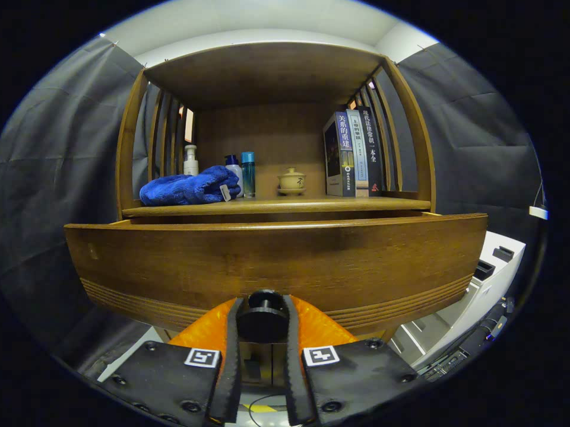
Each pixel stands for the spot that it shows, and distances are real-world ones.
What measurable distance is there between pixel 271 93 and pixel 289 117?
12.3 centimetres

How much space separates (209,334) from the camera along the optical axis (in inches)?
3.09

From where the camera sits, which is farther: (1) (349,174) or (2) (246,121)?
(2) (246,121)

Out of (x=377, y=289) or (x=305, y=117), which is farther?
(x=305, y=117)

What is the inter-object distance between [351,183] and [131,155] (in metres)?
0.492

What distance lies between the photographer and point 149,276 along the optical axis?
141 mm

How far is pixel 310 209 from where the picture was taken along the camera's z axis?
0.893 ft

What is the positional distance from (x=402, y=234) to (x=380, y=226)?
28 mm

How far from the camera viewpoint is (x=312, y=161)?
628 millimetres

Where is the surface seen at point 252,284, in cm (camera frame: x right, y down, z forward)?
(-2.6, 6.6, 14.7)

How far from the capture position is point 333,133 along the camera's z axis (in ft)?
1.542

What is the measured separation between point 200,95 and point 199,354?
2.220 feet

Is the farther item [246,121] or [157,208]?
[246,121]

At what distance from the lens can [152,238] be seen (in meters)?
0.137

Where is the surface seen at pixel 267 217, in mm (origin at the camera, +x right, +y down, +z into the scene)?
(-26, 8, 295)

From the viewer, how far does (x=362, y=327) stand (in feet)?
0.507

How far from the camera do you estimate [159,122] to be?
382 millimetres

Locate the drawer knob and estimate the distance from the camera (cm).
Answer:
(263, 319), 10.1 cm
